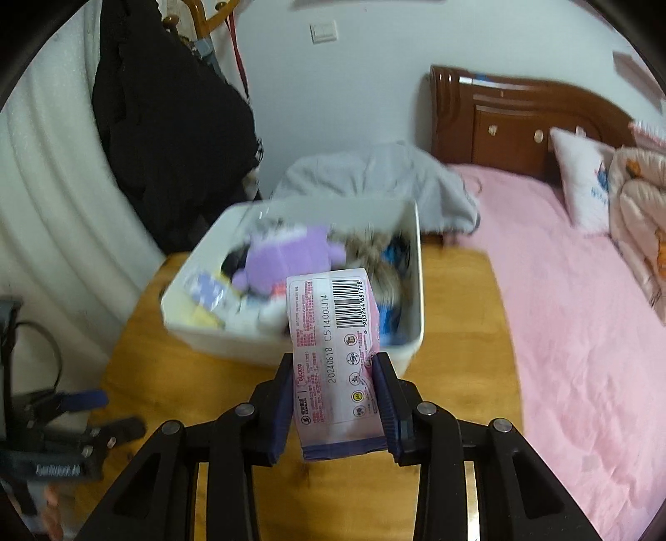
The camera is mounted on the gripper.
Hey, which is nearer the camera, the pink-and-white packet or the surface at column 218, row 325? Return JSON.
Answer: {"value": "pink-and-white packet"}
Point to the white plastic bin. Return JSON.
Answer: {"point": [199, 332]}
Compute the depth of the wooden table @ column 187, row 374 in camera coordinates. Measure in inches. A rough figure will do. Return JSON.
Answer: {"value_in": 12}
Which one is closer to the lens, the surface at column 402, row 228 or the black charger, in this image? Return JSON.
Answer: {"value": null}
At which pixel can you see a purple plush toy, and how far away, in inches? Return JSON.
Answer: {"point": [287, 260], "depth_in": 9}
